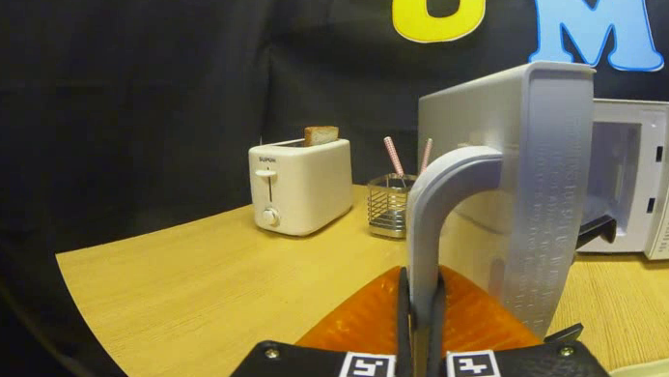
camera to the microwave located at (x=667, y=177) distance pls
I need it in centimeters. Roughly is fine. 21 centimeters from the camera.
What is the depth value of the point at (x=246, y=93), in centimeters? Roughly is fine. Depth: 98 centimeters.
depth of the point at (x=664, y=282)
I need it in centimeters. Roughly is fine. It's 21 centimeters away.
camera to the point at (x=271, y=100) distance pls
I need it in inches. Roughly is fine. Its depth is about 41 inches.
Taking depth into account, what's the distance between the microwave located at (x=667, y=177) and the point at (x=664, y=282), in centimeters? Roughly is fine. It comes to 16 centimeters.
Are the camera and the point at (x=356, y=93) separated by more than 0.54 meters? yes
